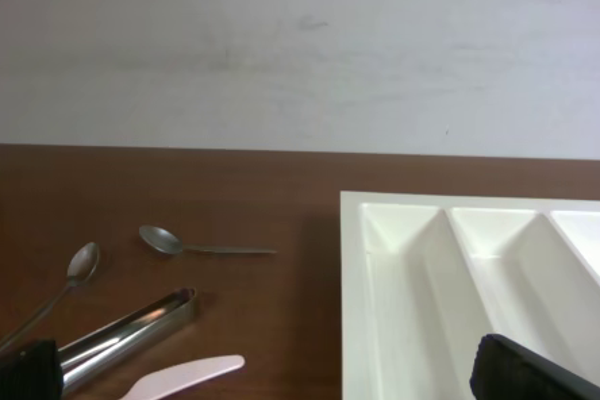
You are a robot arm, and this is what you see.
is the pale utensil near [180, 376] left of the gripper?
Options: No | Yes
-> Yes
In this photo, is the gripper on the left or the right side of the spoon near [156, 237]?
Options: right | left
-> right
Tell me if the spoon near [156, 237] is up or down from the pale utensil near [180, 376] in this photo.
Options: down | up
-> up
